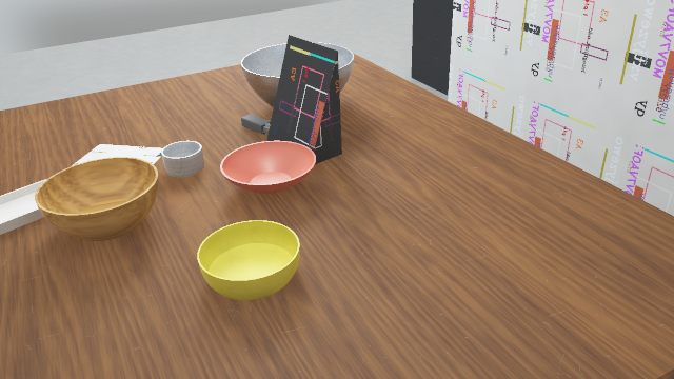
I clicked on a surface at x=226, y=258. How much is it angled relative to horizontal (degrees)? 1
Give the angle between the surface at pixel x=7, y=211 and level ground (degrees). 0
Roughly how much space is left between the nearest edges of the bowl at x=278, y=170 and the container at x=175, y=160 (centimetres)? 3.6
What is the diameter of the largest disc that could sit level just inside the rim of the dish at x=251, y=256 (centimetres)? 7.3
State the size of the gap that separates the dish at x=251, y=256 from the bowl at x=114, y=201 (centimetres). 7.2
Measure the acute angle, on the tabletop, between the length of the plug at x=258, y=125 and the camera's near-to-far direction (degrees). 46
